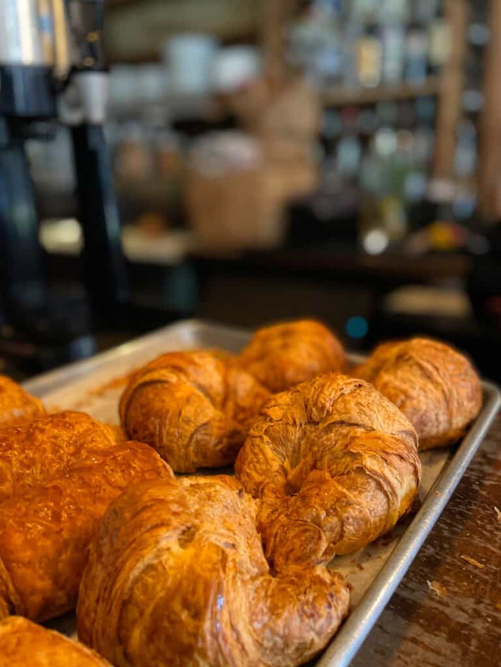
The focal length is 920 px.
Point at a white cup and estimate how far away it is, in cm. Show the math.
Pixel: (190, 62)
Opposite edges: (189, 33), (190, 93)
Size in pixels = sqrt((190 - 189)**2 + (93 - 33)**2) = 60 px
Actual size ~ 9.6 cm
Depth = focal length * actual size / size in pixels = 920 * 9.6 / 60 = 147.2 cm
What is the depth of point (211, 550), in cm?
50.0
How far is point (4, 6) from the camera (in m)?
0.664
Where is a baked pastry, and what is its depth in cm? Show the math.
Pixel: (329, 468)
Opposite edges: (274, 565), (372, 387)
Size in pixels = sqrt((372 - 274)**2 + (565 - 387)**2) = 203 px
Actual size ~ 12.0 cm
Depth = focal length * actual size / size in pixels = 920 * 12.0 / 203 = 54.4 cm
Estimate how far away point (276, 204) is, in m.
1.191
